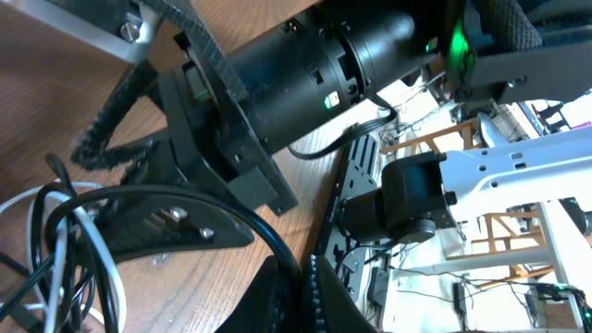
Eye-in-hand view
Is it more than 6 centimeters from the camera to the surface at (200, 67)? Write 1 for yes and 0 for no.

1

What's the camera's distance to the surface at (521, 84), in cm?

13.5

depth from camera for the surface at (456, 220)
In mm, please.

311

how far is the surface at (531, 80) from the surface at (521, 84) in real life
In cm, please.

0.4

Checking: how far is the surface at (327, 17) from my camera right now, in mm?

136

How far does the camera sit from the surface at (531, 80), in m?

0.133

